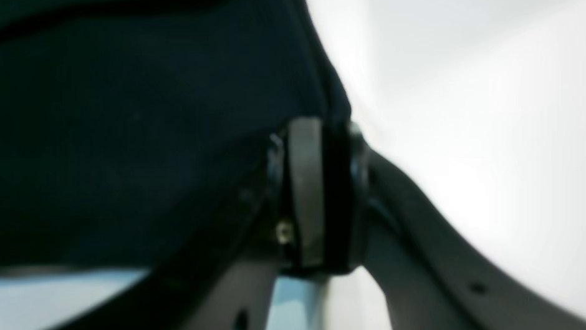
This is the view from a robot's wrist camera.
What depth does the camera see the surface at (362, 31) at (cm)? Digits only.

14.5

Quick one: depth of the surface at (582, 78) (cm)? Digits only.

14.8

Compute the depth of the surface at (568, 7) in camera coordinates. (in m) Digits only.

0.156

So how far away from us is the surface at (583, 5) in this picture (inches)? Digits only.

6.2

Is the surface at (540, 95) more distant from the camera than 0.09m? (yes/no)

Yes.

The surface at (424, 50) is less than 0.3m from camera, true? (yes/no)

Yes.

